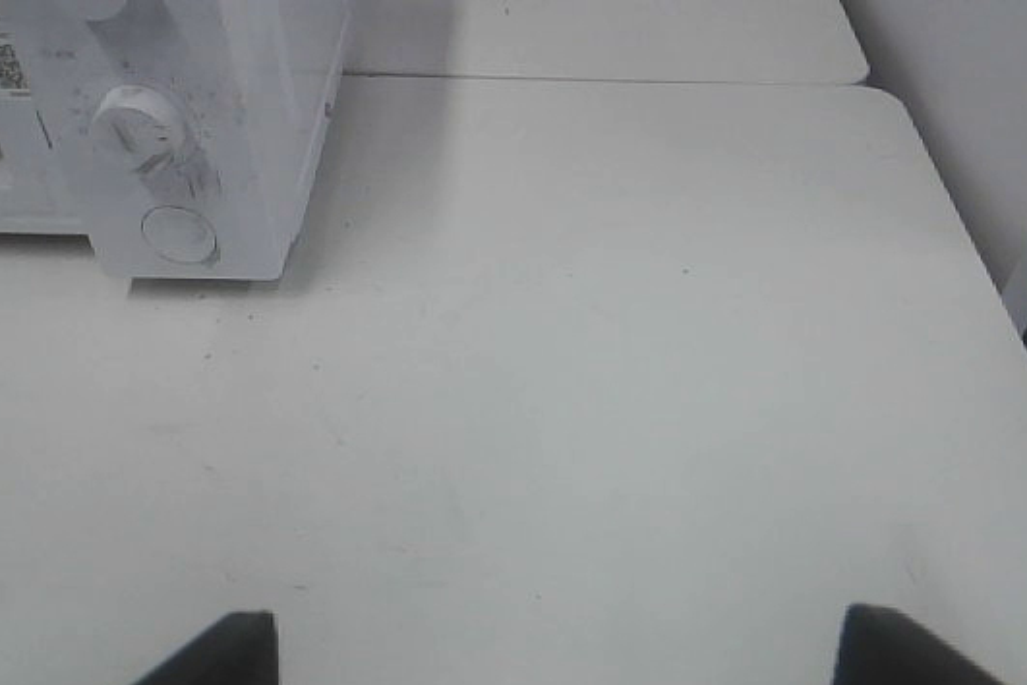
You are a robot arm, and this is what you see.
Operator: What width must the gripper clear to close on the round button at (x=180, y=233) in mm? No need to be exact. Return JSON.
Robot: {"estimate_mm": 35}
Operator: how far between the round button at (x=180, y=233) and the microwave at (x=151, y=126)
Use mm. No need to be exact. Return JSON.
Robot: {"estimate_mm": 71}
